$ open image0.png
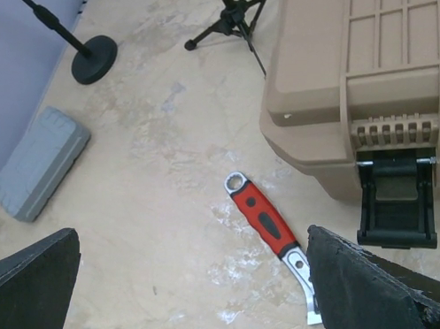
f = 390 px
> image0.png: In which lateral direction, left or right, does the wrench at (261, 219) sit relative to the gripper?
right
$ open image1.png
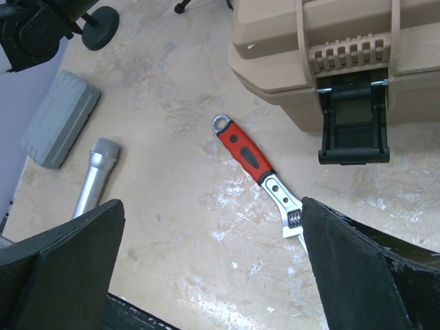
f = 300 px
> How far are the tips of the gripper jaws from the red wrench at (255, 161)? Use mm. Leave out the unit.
272
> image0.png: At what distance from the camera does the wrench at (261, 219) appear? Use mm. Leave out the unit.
463
